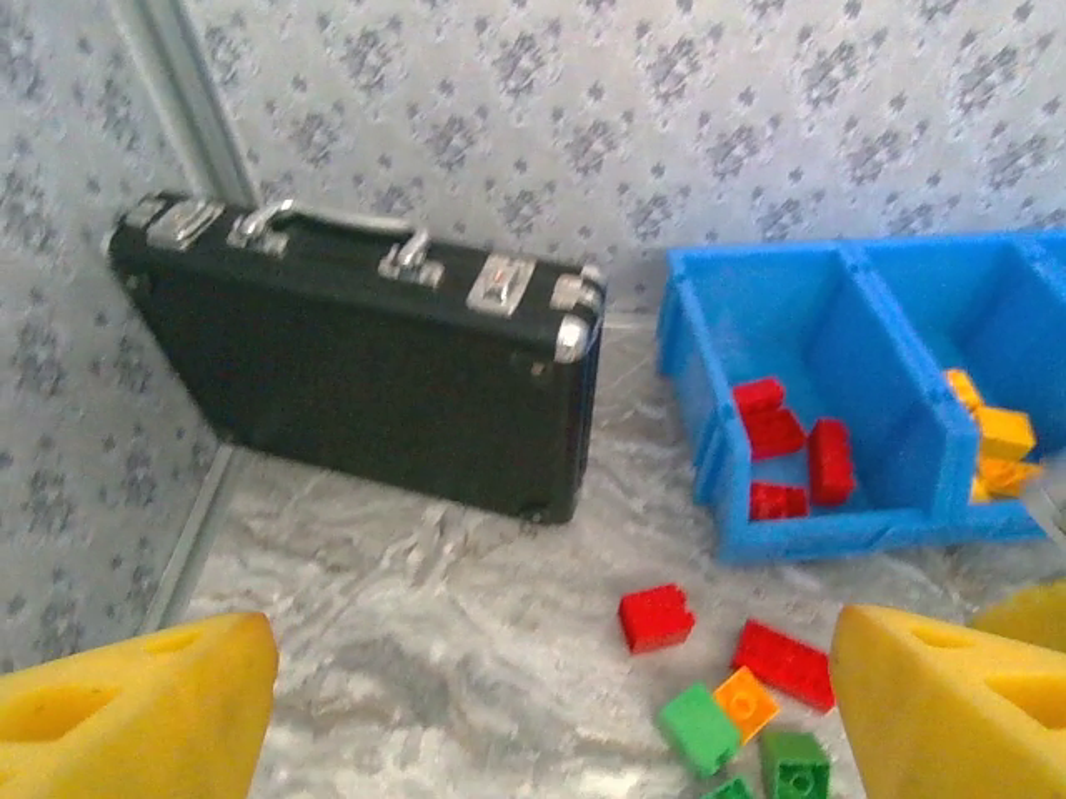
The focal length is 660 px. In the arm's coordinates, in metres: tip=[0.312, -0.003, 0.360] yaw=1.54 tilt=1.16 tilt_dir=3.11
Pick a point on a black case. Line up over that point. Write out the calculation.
Black case: pixel (342, 342)
Going straight down, the gripper lands: below the picture
Gap right in the picture ≈ -0.117 m
Gap up in the picture ≈ 0.237 m
Picture right, in the arm's axes = (cos(yaw), sin(yaw)) = (cos(1.54), sin(1.54)) = (0.031, 1.000)
Picture up, in the arm's axes = (-sin(yaw), cos(yaw)) = (-1.000, 0.031)
Move = gap right × picture right + gap up × picture up = -0.117 × (0.031, 1.000) + 0.237 × (-1.000, 0.031) = (-0.241, -0.110) m
New position = tip + move = (0.312, -0.003) + (-0.241, -0.110) = (0.071, -0.113) m
Length of the move = √((-0.241)² + (-0.110)²) = 0.265 m
Lined up before moving (within 0.02 m)? 0.265 ≥ 0.02, so no
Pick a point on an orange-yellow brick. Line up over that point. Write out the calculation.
Orange-yellow brick: pixel (750, 706)
Going straight down, the gripper lands: below the picture
Gap right in the picture ≈ 0.128 m
Gap up in the picture ≈ 0.085 m
Picture right, in the arm's axes = (cos(yaw), sin(yaw)) = (cos(1.54), sin(1.54)) = (0.031, 1.000)
Picture up, in the arm's axes = (-sin(yaw), cos(yaw)) = (-1.000, 0.031)
Move = gap right × picture right + gap up × picture up = 0.128 × (0.031, 1.000) + 0.085 × (-1.000, 0.031) = (-0.081, 0.131) m
New position = tip + move = (0.312, -0.003) + (-0.081, 0.131) = (0.231, 0.128) m
Length of the move = √((-0.081)² + 0.131²) = 0.154 m
Lined up before moving (within 0.02 m)? 0.154 ≥ 0.02, so no
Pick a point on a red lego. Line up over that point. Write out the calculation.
Red lego: pixel (787, 665)
Going straight down, the gripper lands: below the picture
Gap right in the picture ≈ 0.157 m
Gap up in the picture ≈ 0.111 m
Picture right, in the arm's axes = (cos(yaw), sin(yaw)) = (cos(1.54), sin(1.54)) = (0.031, 1.000)
Picture up, in the arm's axes = (-sin(yaw), cos(yaw)) = (-1.000, 0.031)
Move = gap right × picture right + gap up × picture up = 0.157 × (0.031, 1.000) + 0.111 × (-1.000, 0.031) = (-0.106, 0.160) m
New position = tip + move = (0.312, -0.003) + (-0.106, 0.160) = (0.206, 0.157) m
Length of the move = √((-0.106)² + 0.160²) = 0.192 m
Lined up before moving (within 0.02 m)? 0.192 ≥ 0.02, so no
